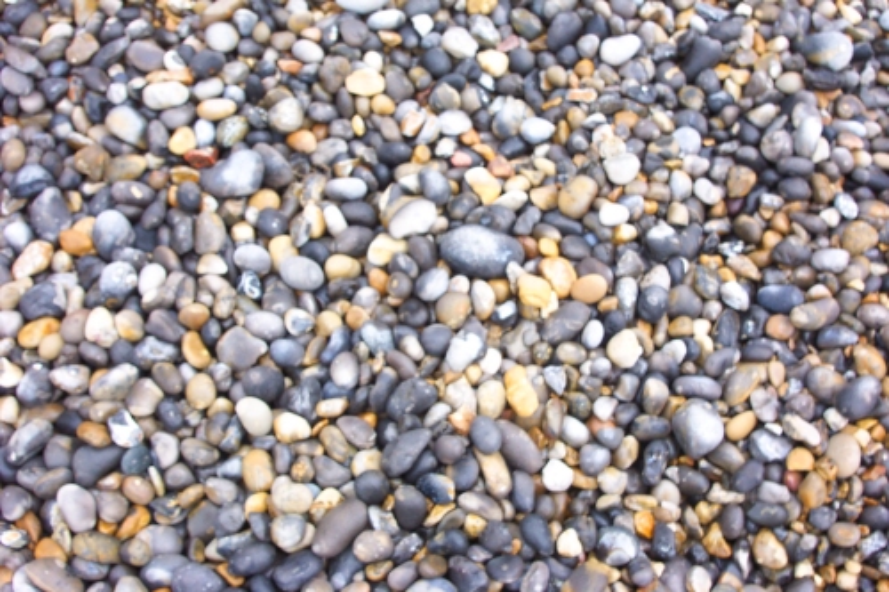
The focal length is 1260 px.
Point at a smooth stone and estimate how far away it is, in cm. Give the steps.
Location: (480, 251)
Endpoints: (440, 246), (523, 256)
Span in the image = sqrt((523 - 440)^2 + (256 - 246)^2) = 84 px
Real span ≈ 7.3 cm
Distance = focal length * real span / span in the image = 1260 * 7.3 / 84 = 109.5 cm
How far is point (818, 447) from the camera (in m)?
1.051
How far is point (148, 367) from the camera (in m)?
1.065
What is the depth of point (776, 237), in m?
1.152
